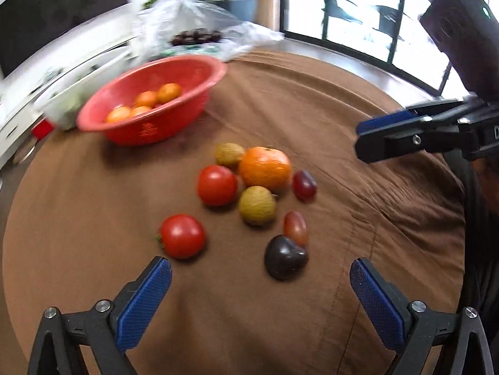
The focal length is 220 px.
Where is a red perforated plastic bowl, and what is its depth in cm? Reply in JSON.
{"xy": [197, 73], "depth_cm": 27.6}
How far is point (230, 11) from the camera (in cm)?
150.4
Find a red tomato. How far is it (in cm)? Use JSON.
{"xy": [181, 234], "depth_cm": 13.9}
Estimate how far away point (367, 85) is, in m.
0.332
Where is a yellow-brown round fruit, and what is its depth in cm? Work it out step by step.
Pixel: (258, 205)
Edges: (257, 186), (257, 225)
Size in the image = 225 - 186 = 39 px
True size ~ 2.9 cm
Depth = focal length * true size / size in the image = 220 * 2.9 / 39 = 16.4 cm
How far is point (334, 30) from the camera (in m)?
1.830
